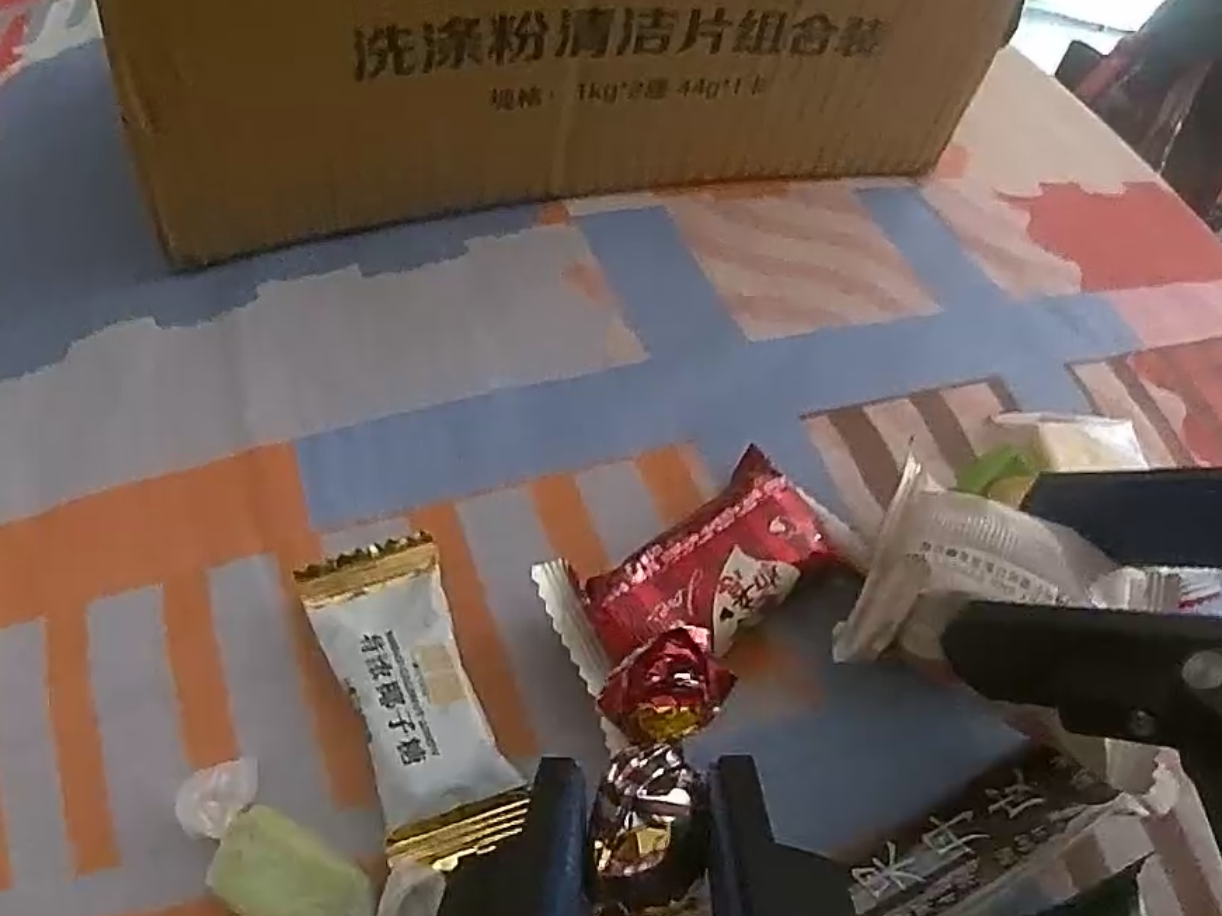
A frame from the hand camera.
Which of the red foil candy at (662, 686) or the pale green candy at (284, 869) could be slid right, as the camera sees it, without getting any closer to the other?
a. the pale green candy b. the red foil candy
b. the red foil candy
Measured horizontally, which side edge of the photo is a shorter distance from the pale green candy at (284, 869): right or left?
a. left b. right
a. left
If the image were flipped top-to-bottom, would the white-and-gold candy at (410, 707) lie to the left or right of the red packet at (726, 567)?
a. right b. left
b. left
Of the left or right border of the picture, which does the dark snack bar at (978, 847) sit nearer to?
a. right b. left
a. right
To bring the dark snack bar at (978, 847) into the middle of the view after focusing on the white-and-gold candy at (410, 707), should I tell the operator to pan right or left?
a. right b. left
a. right
